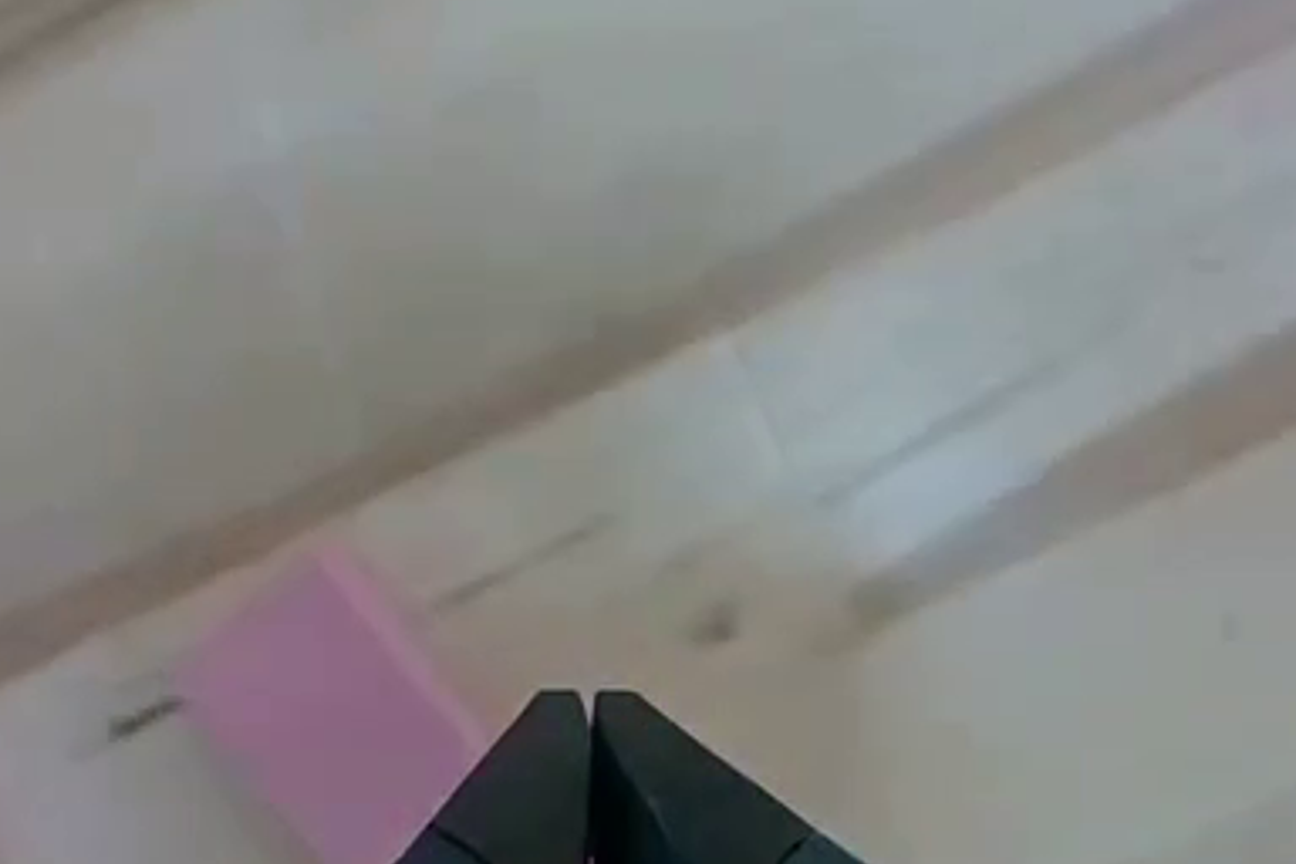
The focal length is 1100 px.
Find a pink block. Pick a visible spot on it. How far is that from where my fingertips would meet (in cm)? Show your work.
Where the fingertips would meet: pixel (594, 747), depth ≈ 11.0 cm
Pink block: pixel (325, 713), depth ≈ 13.8 cm
Forward = object depth − fingertip depth = 13.8 − 11.0 = 2.8 cm
Right of the fingertips ≈ -3.1 cm
Down from the fingertips ≈ 0.1 cm
Distance = √(forward² + right² + down²) = √(2.8² + (-3.1)² + 0.1²) = 4.2 cm
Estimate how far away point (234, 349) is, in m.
0.13
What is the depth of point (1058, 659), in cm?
14.1
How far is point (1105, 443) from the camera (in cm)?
13.8
